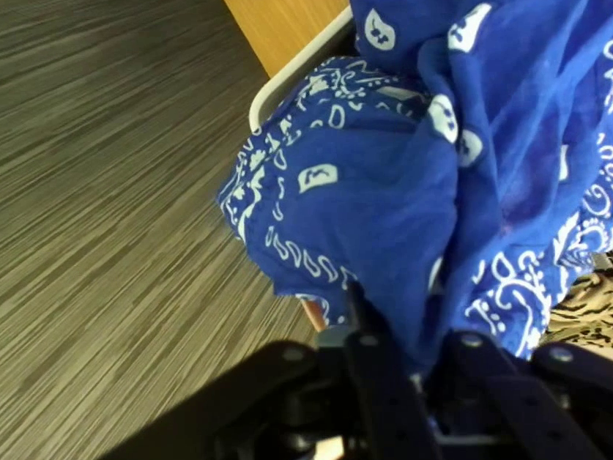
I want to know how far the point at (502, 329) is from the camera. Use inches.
Approx. 6in.
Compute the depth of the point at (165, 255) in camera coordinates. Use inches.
Approx. 20in.
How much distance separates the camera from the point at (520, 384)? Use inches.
Approx. 4in.
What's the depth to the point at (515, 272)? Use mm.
Approx. 157mm.
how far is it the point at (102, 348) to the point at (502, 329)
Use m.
Approx. 0.34m.
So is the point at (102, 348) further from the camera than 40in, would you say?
No.
